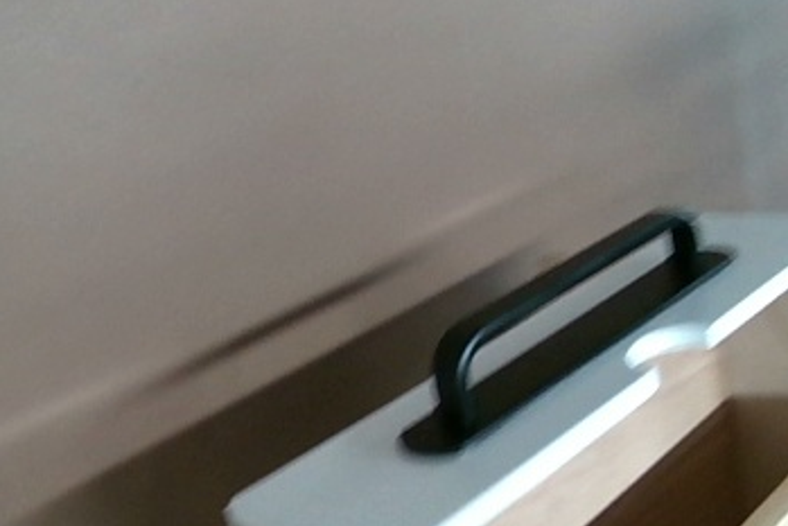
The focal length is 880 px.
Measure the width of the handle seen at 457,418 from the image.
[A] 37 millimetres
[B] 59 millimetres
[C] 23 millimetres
A
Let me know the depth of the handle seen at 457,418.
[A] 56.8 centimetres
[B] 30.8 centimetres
B
